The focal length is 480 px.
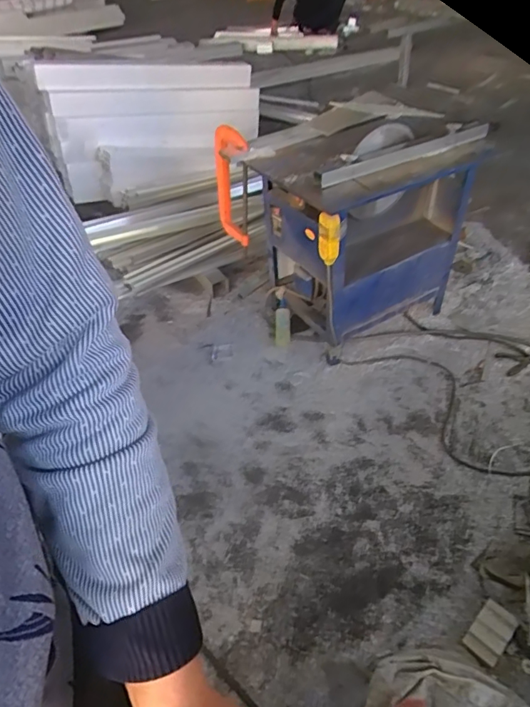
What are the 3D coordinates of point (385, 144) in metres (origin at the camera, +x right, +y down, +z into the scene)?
(0.323, -0.561, 1.290)

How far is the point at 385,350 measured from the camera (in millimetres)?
1625

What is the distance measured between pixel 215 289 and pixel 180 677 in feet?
5.445

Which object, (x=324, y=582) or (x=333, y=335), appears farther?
(x=333, y=335)

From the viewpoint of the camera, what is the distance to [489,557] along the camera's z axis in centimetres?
114.9

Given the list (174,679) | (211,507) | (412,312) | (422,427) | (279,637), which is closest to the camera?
(174,679)

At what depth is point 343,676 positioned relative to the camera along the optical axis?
1.014m

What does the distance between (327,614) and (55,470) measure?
3.228 feet

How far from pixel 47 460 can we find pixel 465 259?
1.847m

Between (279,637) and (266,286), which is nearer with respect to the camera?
(279,637)

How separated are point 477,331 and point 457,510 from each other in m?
0.673

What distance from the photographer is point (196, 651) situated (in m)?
0.317

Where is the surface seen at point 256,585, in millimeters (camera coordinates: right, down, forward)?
(-21, 551, 1150)

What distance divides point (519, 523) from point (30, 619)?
1.245 meters

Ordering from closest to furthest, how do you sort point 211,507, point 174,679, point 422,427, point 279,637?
point 174,679, point 279,637, point 211,507, point 422,427

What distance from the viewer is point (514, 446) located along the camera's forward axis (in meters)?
1.359

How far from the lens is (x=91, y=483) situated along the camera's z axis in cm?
31.1

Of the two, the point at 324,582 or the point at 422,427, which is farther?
the point at 422,427

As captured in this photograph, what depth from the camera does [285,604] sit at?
1.119m

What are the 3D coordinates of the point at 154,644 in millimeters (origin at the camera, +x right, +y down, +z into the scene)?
(-68, 179, 299)

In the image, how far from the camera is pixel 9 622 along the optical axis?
9.62 inches

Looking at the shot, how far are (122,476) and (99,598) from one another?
0.248ft

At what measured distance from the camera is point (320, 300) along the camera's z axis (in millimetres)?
1567
